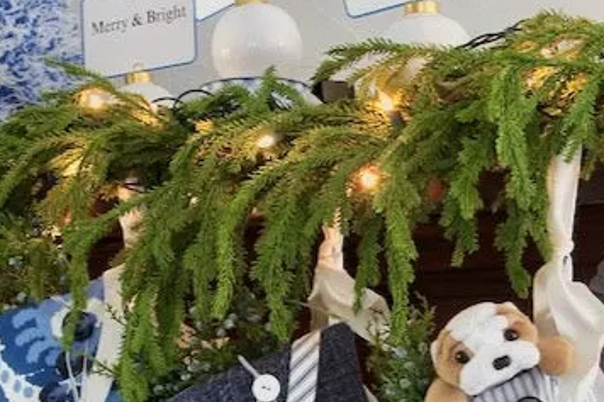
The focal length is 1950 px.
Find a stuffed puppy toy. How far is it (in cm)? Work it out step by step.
Location: (487, 355)
Edges: (428, 389), (565, 338)
Size in the image = sqrt((565 - 428)**2 + (389 - 338)**2) = 146 px
Physical size ~ 11.8 cm
Depth = focal length * physical size / size in the image = 1950 * 11.8 / 146 = 157.6 cm
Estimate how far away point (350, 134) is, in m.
1.671
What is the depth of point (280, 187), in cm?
168.1
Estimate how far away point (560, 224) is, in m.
1.601
